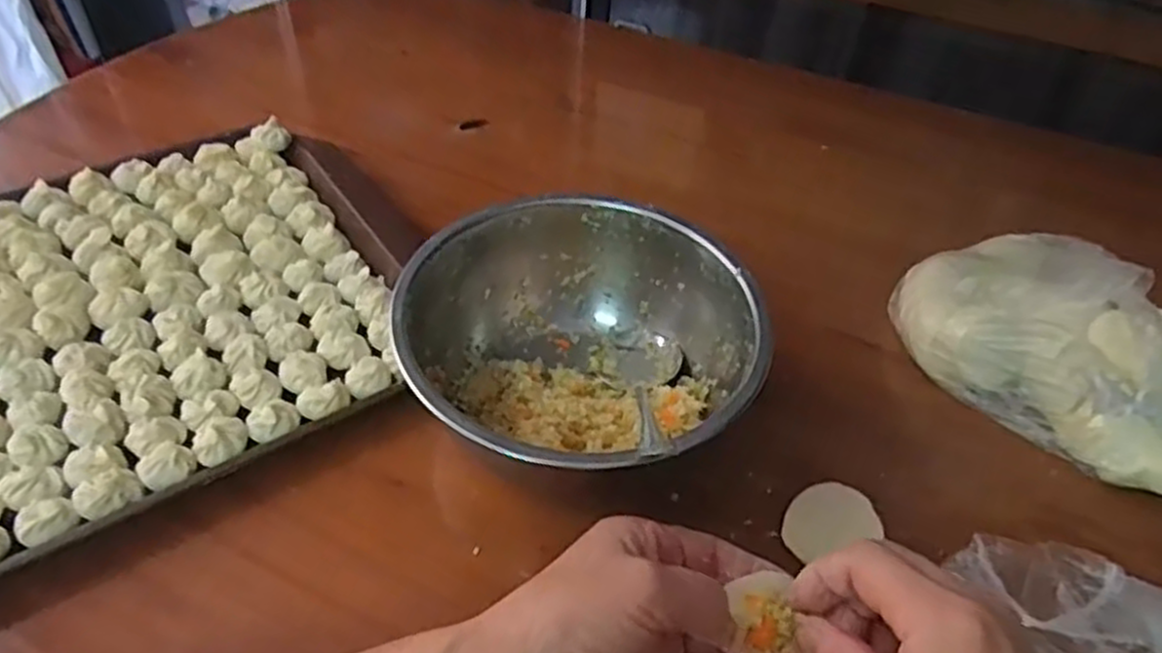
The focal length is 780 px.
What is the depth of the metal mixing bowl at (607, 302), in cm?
41.6
